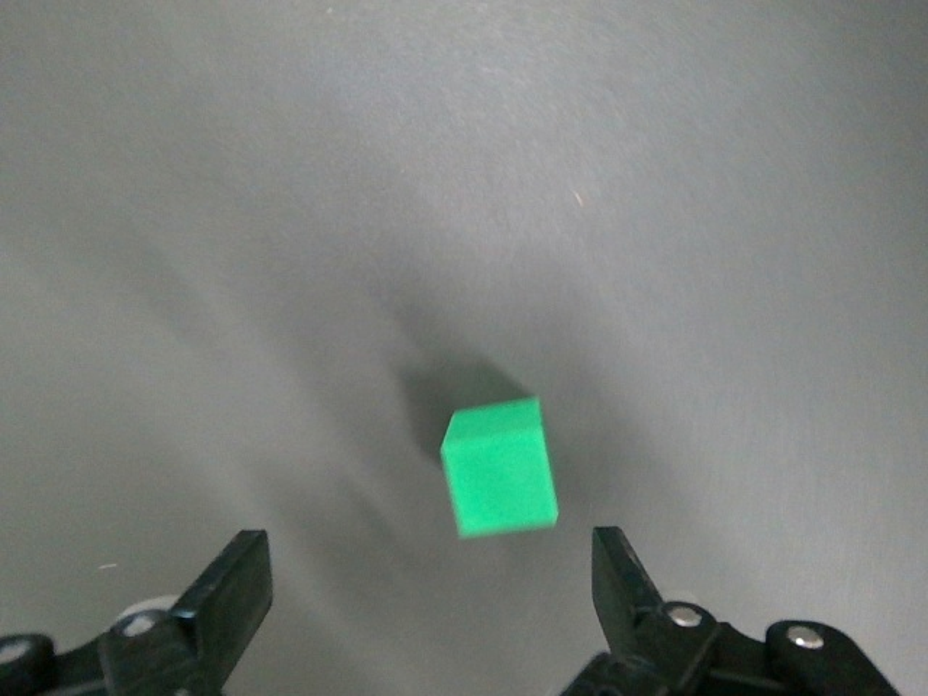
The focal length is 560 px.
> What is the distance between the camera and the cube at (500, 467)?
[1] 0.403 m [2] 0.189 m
[2]
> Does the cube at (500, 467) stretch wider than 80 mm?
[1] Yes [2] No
[2]
